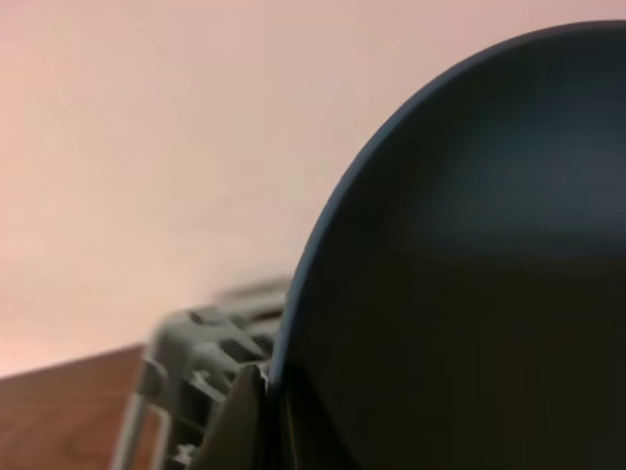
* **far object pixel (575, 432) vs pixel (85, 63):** Pixel (85, 63)
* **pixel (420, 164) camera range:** 13 cm
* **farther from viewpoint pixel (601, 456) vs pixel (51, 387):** Pixel (51, 387)
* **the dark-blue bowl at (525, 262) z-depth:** 15 cm
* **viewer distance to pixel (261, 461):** 6 cm
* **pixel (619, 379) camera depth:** 15 cm
